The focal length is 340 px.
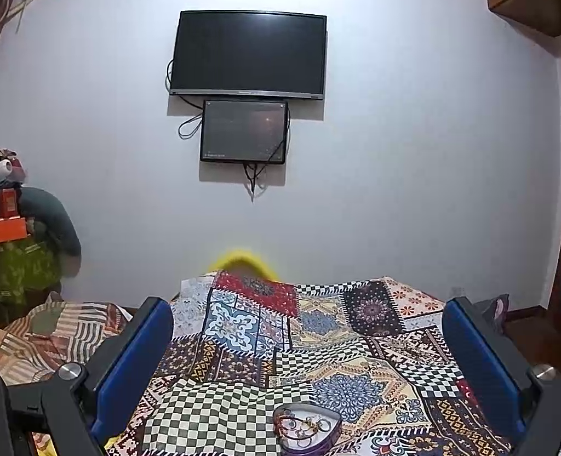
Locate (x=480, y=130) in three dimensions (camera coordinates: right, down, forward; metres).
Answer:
(1.131, -0.542, 1.612)

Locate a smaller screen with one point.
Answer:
(244,132)

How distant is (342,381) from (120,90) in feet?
5.33

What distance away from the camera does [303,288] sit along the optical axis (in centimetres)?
108.4

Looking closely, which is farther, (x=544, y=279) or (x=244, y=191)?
(x=544, y=279)

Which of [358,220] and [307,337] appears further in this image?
[358,220]

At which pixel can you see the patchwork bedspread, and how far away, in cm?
(351, 380), 55.7 cm

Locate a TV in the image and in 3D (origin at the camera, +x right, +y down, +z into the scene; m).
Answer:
(248, 55), at (-0.161, -0.796, 1.420)

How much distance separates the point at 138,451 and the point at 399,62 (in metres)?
1.84

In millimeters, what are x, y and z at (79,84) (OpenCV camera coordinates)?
(-1092, -735, 1450)

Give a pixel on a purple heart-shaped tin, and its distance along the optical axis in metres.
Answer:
(307, 438), 0.407 metres

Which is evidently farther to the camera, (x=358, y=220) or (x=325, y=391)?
(x=358, y=220)

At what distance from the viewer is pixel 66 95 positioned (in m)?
1.45

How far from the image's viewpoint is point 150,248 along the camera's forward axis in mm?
1634

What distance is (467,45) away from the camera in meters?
1.51

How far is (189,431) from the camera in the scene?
0.43 meters

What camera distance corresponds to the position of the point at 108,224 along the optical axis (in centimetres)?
159.6

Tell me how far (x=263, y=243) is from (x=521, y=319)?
187.2 centimetres

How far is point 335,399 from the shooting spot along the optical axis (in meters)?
0.50

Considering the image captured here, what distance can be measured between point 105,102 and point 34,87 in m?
0.54

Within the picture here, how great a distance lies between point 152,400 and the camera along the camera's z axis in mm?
526
